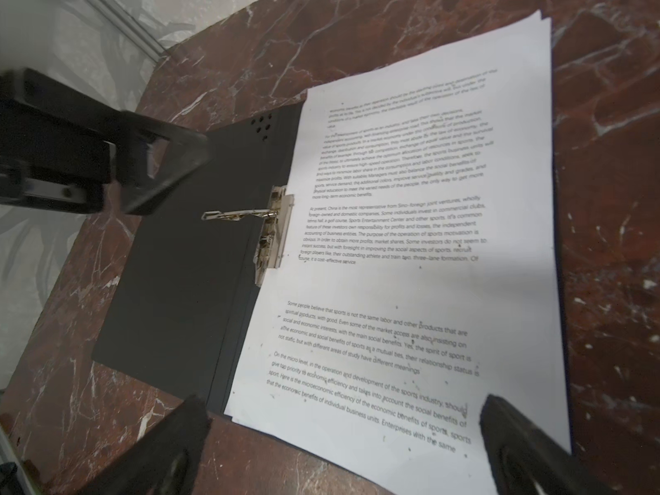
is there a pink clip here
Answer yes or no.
no
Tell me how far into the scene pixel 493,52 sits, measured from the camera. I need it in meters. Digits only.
0.214
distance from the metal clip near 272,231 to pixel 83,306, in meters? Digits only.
0.363
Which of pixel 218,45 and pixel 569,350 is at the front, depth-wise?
pixel 569,350
